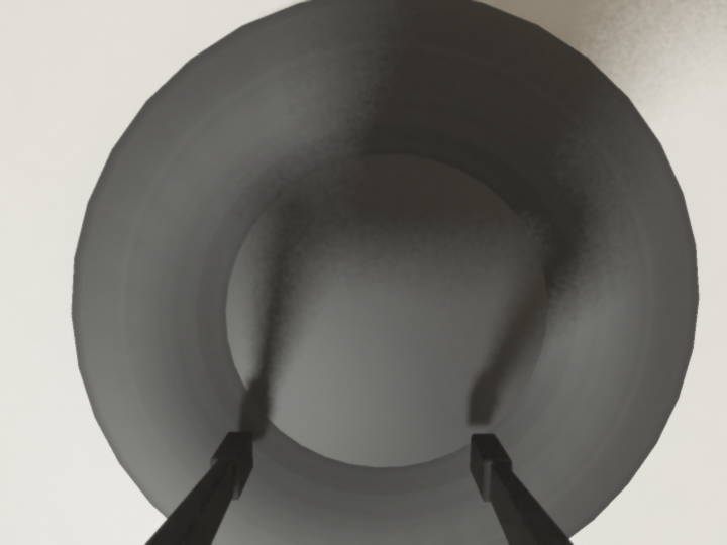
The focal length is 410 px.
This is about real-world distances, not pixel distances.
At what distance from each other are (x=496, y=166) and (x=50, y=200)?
0.141 meters

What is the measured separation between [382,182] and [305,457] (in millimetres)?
97

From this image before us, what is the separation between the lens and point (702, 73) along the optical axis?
132 millimetres

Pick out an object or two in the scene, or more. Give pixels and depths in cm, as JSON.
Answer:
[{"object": "plate", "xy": [386, 276], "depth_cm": 13.4}]

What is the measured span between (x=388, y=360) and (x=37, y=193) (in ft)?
0.410

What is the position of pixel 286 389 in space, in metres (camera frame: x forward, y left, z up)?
(0.139, 0.026, -0.040)

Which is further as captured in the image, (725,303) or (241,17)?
(725,303)

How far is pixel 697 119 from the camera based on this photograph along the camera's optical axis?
134 mm

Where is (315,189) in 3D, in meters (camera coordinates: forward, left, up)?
(0.129, 0.015, 0.026)

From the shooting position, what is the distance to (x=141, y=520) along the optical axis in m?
0.150

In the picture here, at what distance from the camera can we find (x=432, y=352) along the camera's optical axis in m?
0.139

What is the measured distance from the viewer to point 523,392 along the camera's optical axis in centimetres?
14.3

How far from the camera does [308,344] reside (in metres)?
0.137

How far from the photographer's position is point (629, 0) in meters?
0.128

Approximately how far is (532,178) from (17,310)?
0.565ft

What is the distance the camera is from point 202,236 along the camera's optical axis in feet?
0.412
